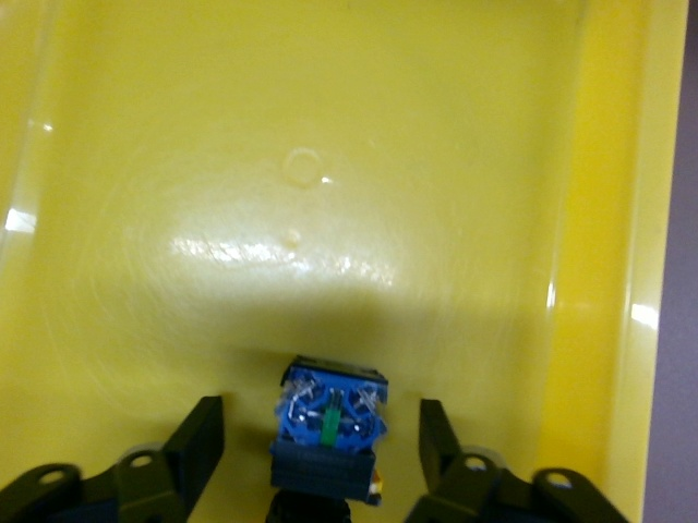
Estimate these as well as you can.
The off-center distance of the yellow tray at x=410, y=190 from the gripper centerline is 3.5cm right.
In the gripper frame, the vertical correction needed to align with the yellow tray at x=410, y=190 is 8.8cm up.
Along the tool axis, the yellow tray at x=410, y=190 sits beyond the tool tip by 1.7cm.
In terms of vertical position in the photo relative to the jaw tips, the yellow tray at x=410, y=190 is further up.
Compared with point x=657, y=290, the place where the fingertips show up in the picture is lower.
